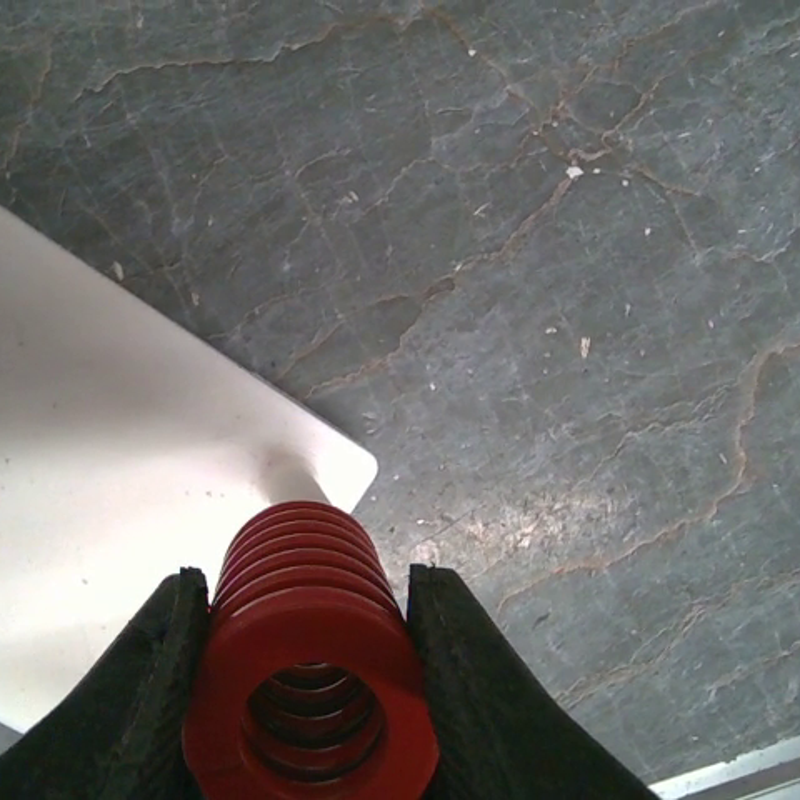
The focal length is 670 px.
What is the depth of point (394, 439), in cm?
21.0
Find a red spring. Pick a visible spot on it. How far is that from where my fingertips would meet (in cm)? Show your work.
Where the fingertips would meet: pixel (332, 653), depth ≈ 9.5 cm
Red spring: pixel (310, 707), depth ≈ 9.6 cm
Forward = object depth - fingertip depth = 9.6 - 9.5 = 0.1 cm
Right of the fingertips ≈ -0.3 cm
Down from the fingertips ≈ 0.8 cm
Straight-line distance = √(forward² + right² + down²) = √(0.1² + (-0.3)² + 0.8²) = 0.9 cm
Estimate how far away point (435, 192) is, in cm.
20.1
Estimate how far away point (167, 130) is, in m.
0.187
